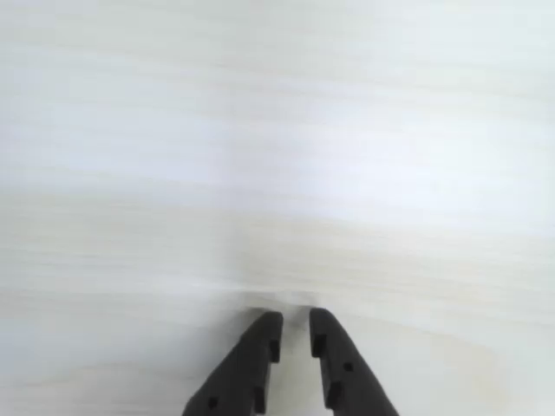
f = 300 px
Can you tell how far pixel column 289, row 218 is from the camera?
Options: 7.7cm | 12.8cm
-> 12.8cm
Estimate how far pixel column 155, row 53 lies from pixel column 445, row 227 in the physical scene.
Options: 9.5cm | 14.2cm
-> 14.2cm
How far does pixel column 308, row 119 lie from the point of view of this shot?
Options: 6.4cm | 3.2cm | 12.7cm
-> 12.7cm
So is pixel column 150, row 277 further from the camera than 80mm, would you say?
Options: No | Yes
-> Yes
